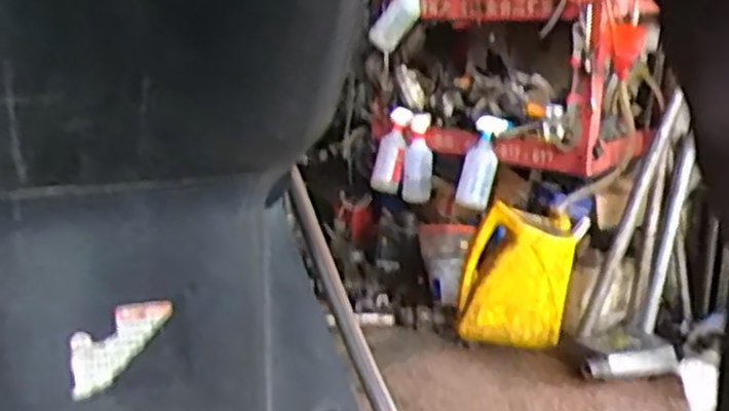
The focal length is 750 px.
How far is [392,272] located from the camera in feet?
6.806

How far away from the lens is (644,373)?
1.550m

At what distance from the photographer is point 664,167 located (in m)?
1.806

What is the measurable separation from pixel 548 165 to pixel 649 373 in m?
0.534

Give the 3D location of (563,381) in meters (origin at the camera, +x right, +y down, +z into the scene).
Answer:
(0.407, 0.361, 1.539)

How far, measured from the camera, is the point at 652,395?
1.491 metres

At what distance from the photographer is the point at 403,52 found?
2.412m

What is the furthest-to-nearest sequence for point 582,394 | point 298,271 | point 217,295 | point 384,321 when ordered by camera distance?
1. point 384,321
2. point 582,394
3. point 298,271
4. point 217,295

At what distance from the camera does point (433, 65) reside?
2472 mm

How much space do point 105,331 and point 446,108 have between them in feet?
5.565

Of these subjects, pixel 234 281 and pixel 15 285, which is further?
pixel 234 281

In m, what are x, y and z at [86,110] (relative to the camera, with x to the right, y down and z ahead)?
(-0.147, -0.050, 0.398)

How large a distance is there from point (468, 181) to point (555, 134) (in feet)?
0.801

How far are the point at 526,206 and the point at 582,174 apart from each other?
29.9 cm

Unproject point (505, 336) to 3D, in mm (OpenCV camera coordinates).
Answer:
(318, 295, 1695)

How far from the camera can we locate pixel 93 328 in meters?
0.450

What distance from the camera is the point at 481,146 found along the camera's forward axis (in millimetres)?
1897

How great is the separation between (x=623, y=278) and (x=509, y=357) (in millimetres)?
346

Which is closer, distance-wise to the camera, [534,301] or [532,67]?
[534,301]

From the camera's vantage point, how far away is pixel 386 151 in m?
2.147

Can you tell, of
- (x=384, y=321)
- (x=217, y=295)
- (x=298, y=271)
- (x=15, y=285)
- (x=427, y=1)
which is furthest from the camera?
(x=427, y=1)

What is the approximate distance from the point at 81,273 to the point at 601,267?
4.830 feet

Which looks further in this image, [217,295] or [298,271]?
[298,271]
